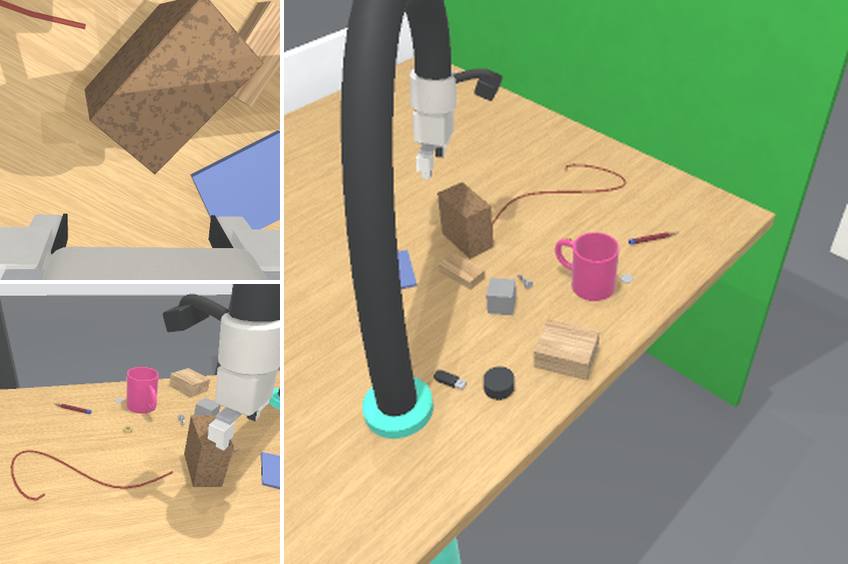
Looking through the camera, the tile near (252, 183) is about 29.6 cm away.
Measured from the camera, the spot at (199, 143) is 27.9 cm away.
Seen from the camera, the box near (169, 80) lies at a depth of 16.6 cm.
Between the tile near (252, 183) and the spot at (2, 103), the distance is 21.9 cm.
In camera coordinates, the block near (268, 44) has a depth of 24.3 cm.
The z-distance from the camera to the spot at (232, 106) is 27.3 cm.
